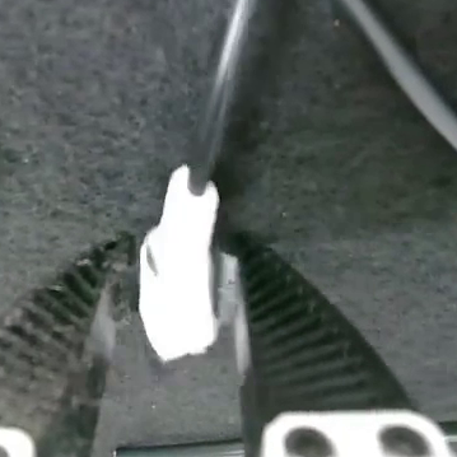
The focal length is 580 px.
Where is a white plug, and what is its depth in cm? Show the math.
Pixel: (177, 312)
Edges: (140, 263), (211, 263)
Size in the image = 211 - 140 = 71 px
Real size ≈ 1.6 cm
Distance = focal length × real size / size in the image = 580 × 1.6 / 71 = 13.1 cm
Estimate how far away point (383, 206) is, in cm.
12.1
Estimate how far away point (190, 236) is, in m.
0.116
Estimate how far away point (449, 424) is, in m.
0.177
